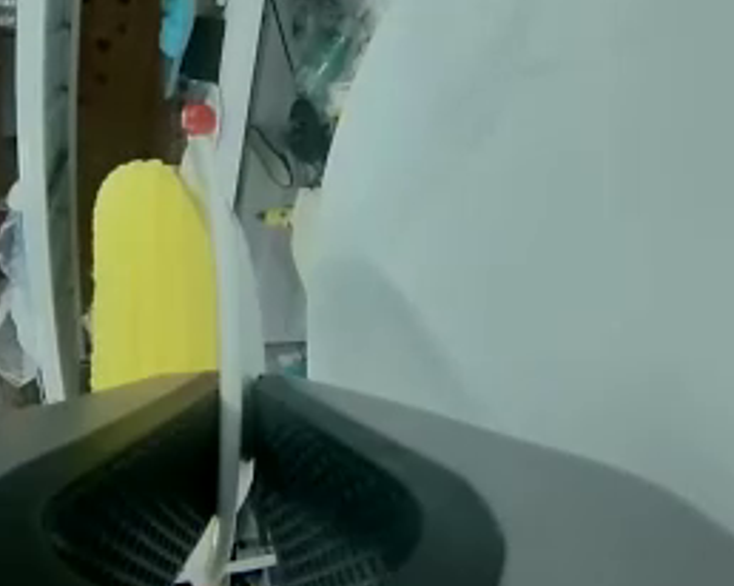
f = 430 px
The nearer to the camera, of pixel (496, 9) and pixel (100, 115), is pixel (496, 9).
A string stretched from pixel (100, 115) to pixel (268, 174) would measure 64.8 centimetres.
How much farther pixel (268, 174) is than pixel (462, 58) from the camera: 130.0 centimetres.
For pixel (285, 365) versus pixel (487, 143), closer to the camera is pixel (487, 143).
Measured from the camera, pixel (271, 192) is 153.3 centimetres away.
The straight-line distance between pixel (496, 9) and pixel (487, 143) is 6.3 centimetres.
